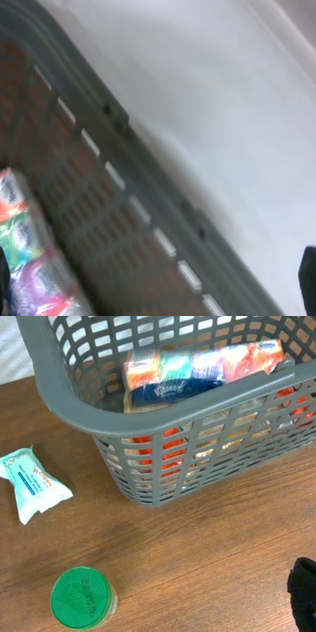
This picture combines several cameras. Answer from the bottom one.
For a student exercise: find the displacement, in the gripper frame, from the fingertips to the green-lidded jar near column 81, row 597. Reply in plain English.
7.8 centimeters left, 19.1 centimeters down and 15.3 centimeters forward in the gripper frame.

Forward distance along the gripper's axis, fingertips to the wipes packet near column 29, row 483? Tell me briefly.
Around 32.3 centimeters to go.

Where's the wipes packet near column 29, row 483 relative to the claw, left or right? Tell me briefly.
Hmm, left.

